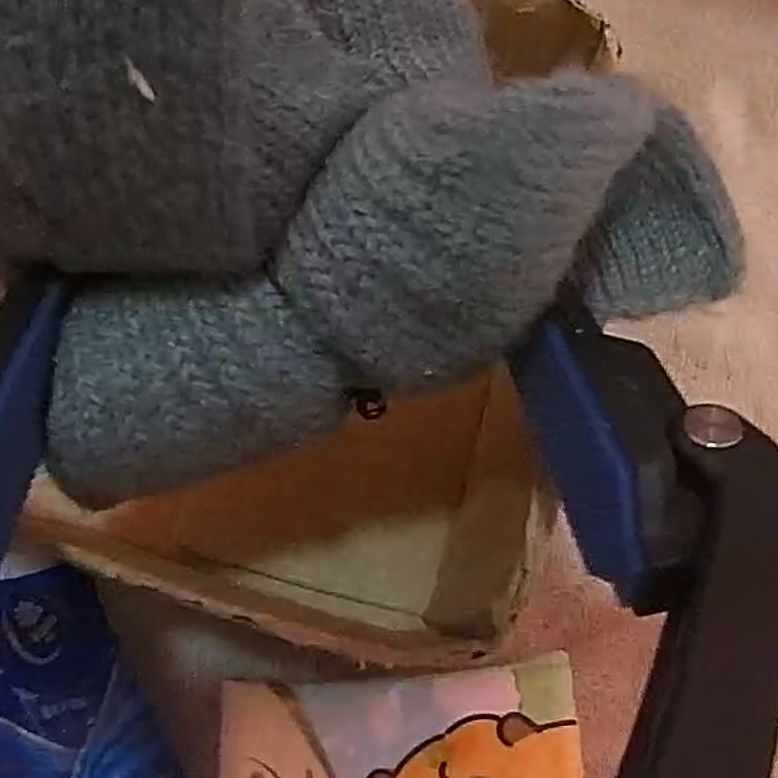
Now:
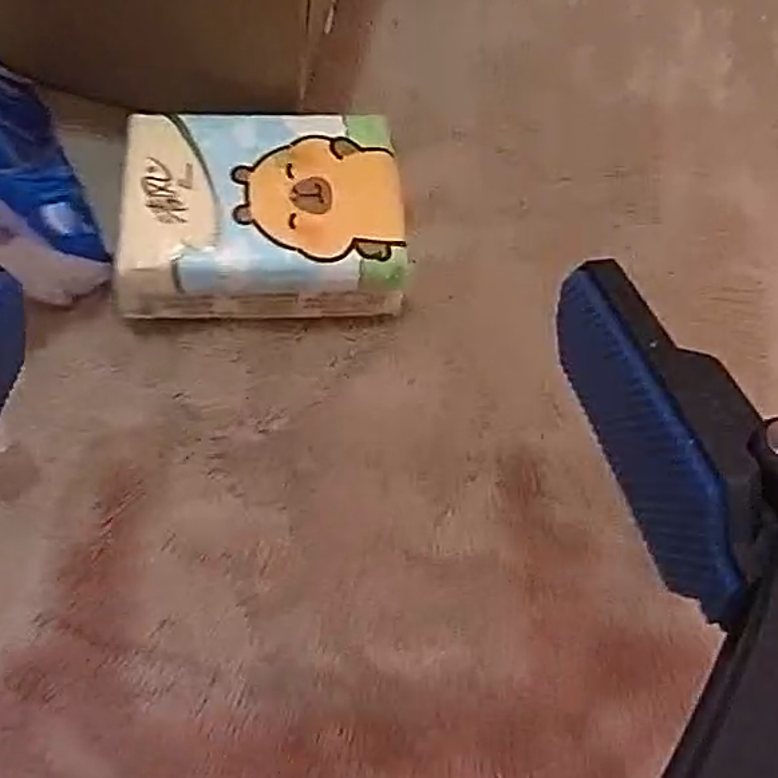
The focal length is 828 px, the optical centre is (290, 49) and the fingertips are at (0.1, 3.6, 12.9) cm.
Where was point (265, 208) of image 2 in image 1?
out of view
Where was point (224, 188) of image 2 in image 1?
out of view
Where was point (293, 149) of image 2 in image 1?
[449, 739]
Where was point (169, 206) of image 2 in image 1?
out of view
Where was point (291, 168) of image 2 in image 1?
[445, 766]
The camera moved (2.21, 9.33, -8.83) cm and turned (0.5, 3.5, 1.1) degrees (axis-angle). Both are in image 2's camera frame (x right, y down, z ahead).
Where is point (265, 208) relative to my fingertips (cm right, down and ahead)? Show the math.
Same point in image 1: out of view, so can't triangulate
Depth: about 17.8 cm
Right of the camera = (x - centre x) * depth / focal length = (265 - 290) * 17.8 / 828 = -0.5 cm
Down from the camera = (y - centre y) * depth / focal length = (208 - 49) * 17.8 / 828 = 3.4 cm
Offset = (right, down, depth) - fingertips = (-0.5, 3.4, 17.8) - (0.1, 3.6, 12.9) = (-0.6, -0.2, 4.9) cm
Between the fingers? no
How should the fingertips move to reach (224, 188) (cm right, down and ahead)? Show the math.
Same point in image 1: out of view, so can't triangulate
Depth: about 18.1 cm
Right of the camera = (x - centre x) * depth / focal length = (224 - 290) * 18.1 / 828 = -1.4 cm
Down from the camera = (y - centre y) * depth / focal length = (188 - 49) * 18.1 / 828 = 3.0 cm
Offset = (right, down, depth) - fingertips = (-1.4, 3.0, 18.1) - (0.1, 3.6, 12.9) = (-1.5, -0.6, 5.2) cm
Between the fingers? no
